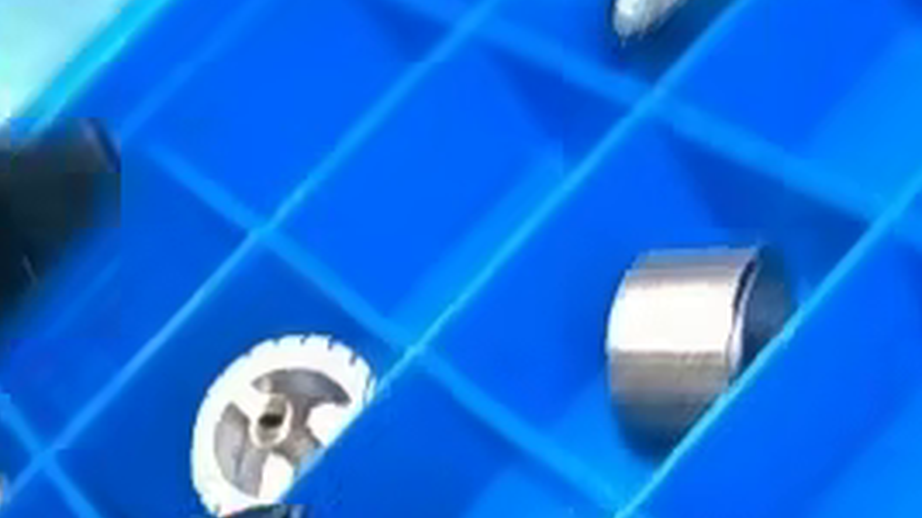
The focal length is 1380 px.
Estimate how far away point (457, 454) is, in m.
0.229
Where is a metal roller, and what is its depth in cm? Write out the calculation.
Position in the image: (695, 315)
Opposite edges: (613, 402), (752, 248)
Size in the image = √((752 − 613)² + (402 − 248)²) = 207 px
Actual size ≈ 3.3 cm
Depth = focal length × actual size ÷ size in the image = 1380 × 3.3 ÷ 207 = 22.0 cm
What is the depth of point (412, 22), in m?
0.285
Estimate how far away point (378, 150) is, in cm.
25.3
